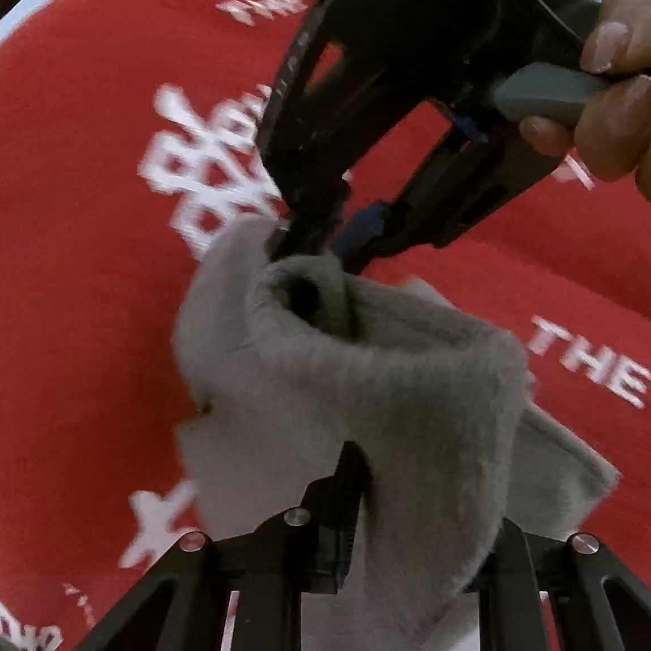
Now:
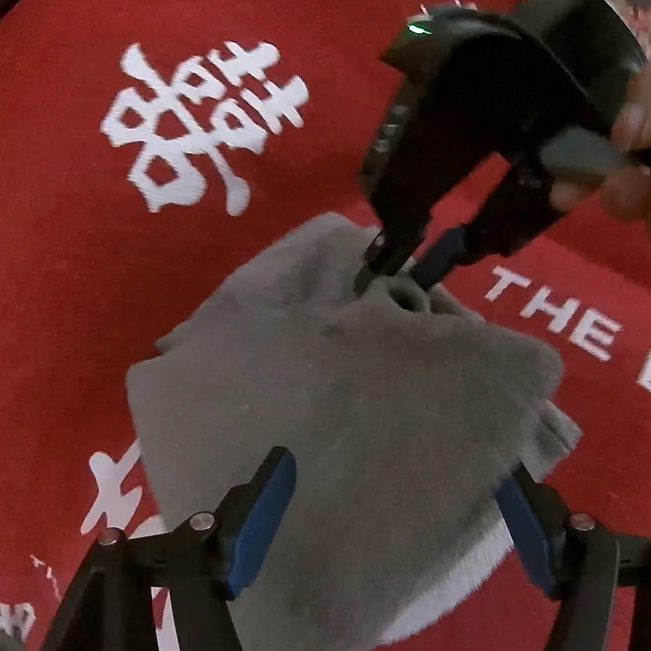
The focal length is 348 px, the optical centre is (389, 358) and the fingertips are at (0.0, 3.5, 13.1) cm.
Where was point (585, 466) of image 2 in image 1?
[624, 503]
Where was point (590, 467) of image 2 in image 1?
[628, 504]
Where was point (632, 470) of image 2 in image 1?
out of view
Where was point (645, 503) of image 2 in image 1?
out of view
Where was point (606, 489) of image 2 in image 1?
[646, 525]
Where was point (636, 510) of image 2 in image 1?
out of view
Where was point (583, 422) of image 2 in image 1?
[623, 466]
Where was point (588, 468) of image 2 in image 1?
[626, 505]
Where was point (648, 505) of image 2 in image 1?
out of view
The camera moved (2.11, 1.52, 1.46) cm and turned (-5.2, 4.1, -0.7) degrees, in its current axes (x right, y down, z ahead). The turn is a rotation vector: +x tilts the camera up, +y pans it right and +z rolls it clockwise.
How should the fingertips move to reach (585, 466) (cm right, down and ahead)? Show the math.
In image 1: (624, 503)
Lens distortion: too large to triangulate
Estimated depth ≈ 14.8 cm
Right of the camera ≈ 9.8 cm
Down from the camera ≈ 5.4 cm
Offset = (right, down, depth) - fingertips = (9.8, 5.4, 14.8) - (0.0, 3.5, 13.1) = (9.8, 1.9, 1.7) cm
Would closing now pinch that exact spot? no
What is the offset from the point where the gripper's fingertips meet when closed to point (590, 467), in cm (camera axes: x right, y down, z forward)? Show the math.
In image 1: (628, 504)
Lens distortion: too large to triangulate
Estimated depth ≈ 14.7 cm
Right of the camera ≈ 10.1 cm
Down from the camera ≈ 5.4 cm
Offset = (right, down, depth) - fingertips = (10.1, 5.4, 14.7) - (0.0, 3.5, 13.1) = (10.1, 1.9, 1.6) cm
Would closing now pinch that exact spot? no
